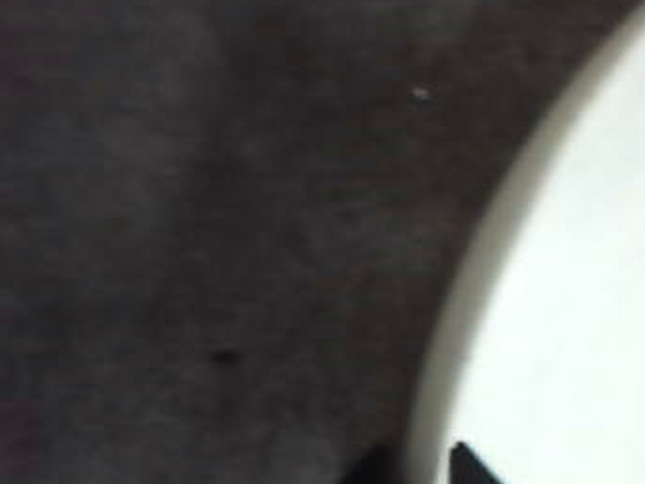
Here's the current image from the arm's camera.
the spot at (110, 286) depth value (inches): 4.7
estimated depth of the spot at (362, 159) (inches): 5.0
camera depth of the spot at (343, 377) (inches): 5.3
